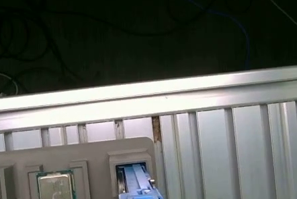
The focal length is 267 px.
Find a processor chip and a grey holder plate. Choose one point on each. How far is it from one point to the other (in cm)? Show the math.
Processor chip: pixel (55, 189), depth ≈ 26.4 cm
Grey holder plate: pixel (100, 154), depth ≈ 27.8 cm
Gap in the image plane ≈ 5.5 cm
Depth gap = 27.8 − 26.4 = 1.4 cm
Total distance = √(gap in the image plane² + depth gap²) = √(5.5² + 1.4²) = 5.7 cm
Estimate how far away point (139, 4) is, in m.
1.109
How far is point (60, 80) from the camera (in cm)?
111.0
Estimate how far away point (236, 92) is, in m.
0.288
